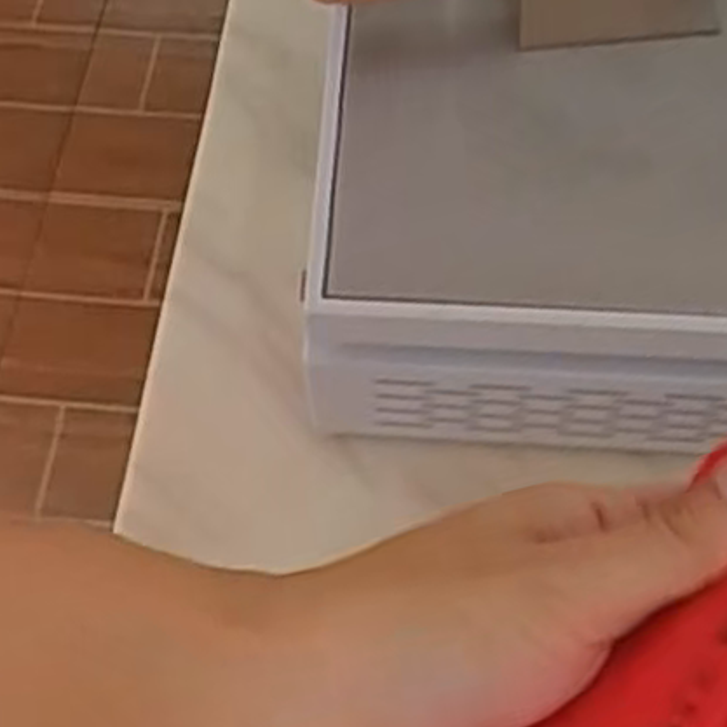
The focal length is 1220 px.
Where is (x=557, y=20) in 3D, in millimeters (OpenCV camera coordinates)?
(94, -166, 585)

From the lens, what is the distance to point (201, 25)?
1.681 m

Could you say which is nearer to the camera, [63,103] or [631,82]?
[631,82]

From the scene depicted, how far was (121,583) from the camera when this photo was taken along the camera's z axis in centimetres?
25.6

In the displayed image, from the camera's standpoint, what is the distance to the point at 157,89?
1645 millimetres

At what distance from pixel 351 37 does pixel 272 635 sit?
1.331 ft

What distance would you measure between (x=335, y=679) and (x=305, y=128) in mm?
511

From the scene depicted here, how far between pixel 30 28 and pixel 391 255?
4.393 feet

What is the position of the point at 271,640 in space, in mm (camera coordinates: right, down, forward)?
(-18, 54, 238)

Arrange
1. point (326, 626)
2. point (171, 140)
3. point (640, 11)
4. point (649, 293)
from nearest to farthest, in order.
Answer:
point (326, 626) → point (649, 293) → point (640, 11) → point (171, 140)

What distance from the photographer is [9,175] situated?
62.46 inches

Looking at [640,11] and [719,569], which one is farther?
[640,11]

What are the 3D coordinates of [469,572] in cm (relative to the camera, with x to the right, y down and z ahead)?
(2.1, 4.2, 24.5)

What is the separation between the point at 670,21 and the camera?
23.19 inches

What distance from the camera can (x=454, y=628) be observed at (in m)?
0.238

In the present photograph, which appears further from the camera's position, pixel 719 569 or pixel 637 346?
pixel 637 346

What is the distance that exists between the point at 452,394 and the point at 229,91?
11.11 inches

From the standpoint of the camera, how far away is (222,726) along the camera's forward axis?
0.237m

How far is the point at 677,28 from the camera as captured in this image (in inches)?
23.14

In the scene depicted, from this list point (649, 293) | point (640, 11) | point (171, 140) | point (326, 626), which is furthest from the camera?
point (171, 140)

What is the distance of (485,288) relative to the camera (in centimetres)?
52.3

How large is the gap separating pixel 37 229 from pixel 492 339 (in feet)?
3.761
